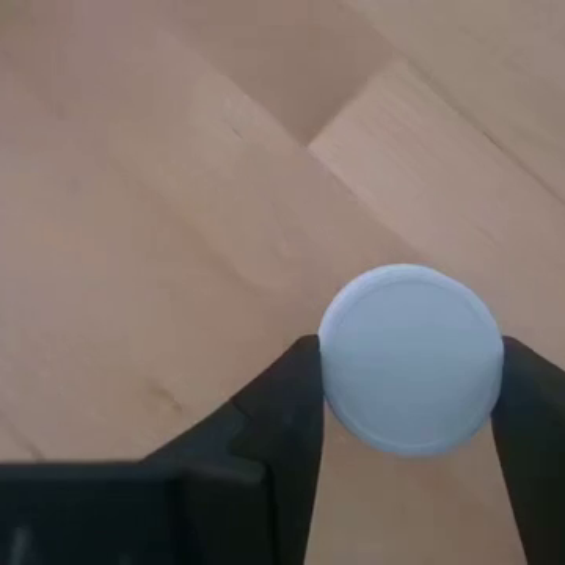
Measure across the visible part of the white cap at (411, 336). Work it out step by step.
Actual span ≈ 3.7 cm
Edges: (411, 266), (411, 454)
Span in pixels = 454 − 266 = 188 px
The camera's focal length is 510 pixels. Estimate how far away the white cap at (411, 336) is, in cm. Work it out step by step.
Distance = focal length × actual span ÷ span in pixels = 510 × 3.7 ÷ 188 = 10.0 cm
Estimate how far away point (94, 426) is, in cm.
17.2
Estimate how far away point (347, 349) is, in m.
0.100
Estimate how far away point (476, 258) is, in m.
0.170
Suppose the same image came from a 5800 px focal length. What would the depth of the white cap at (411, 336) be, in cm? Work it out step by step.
Distance = focal length × actual span ÷ span in pixels = 5800 × 3.7 ÷ 188 = 114.1 cm
